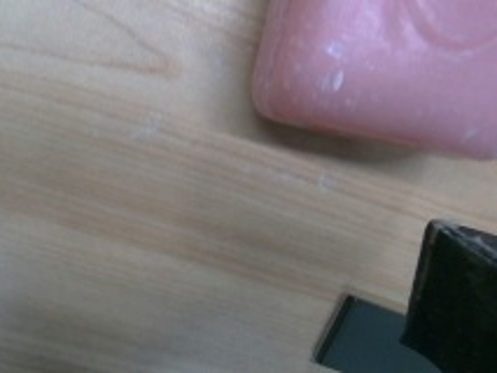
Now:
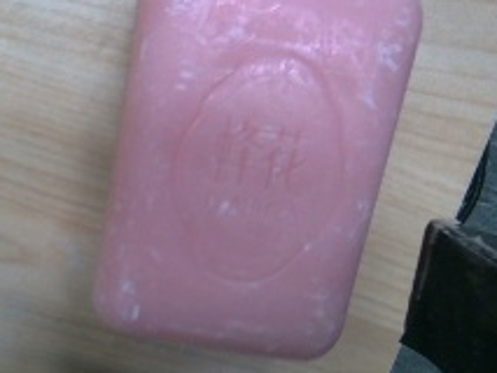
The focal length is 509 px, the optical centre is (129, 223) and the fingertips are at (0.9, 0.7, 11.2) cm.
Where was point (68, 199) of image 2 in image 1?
[220, 2]
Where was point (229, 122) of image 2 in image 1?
out of view
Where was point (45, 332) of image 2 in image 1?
[179, 156]
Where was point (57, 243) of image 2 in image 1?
[202, 53]
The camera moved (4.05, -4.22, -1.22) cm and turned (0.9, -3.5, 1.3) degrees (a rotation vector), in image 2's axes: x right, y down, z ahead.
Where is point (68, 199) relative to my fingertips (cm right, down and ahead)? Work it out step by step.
Same point in image 1: (220, 2)
Lens distortion: small
With the camera's turn undone = (220, 2) rotated by (-0.9, 3.5, -1.3) degrees = (247, 6)
Disparity in y = 6 - 199 = -193 px
Pixels from centre = 6 - 223 = -217 px
Depth = (focal length × move down - pixels from centre × move ahead) / disparity = (509 × (-4.22) - (-217) × (-1.22)) / (-193) = (-2147.98 - 264.74) / (-193) = -2412.72 / (-193) = 12.5 cm
Right of the camera = (x - centre x) × depth / focal length = (68 - 129) × 12.5 / 509 = -1.5 cm
Down from the camera = (y - centre y) × depth / focal length = (199 - 223) × 12.5 / 509 = -0.6 cm
From the fingertips = (right, down, depth) - fingertips = (-1.5, -0.6, 12.5) - (0.9, 0.7, 11.2) = (-2.4, -1.3, 1.3) cm
Between the fingers? no
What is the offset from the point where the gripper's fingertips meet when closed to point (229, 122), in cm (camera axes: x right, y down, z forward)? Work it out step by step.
Same point in image 1: out of view, so can't triangulate
Depth by eye ≈ 9.3 cm
Right of the camera = (x - centre x) × depth / focal length = (229 - 129) × 9.3 / 509 = 1.8 cm
Down from the camera = (y - centre y) × depth / focal length = (122 - 223) × 9.3 / 509 = -1.8 cm
From the fingertips = (right, down, depth) - fingertips = (1.8, -1.8, 9.3) - (0.9, 0.7, 11.2) = (0.9, -2.5, -1.9) cm
Between the fingers? no
